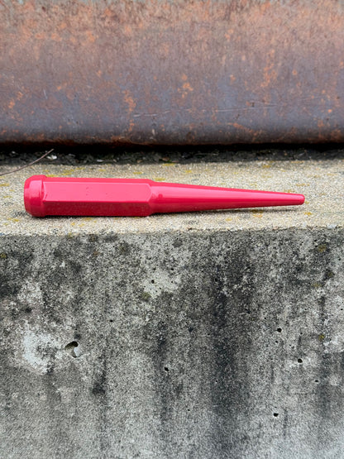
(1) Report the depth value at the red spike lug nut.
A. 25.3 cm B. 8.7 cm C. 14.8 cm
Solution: A
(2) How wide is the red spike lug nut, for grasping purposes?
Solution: 1.4 cm
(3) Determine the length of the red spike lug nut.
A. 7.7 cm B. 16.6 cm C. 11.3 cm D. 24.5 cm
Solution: C
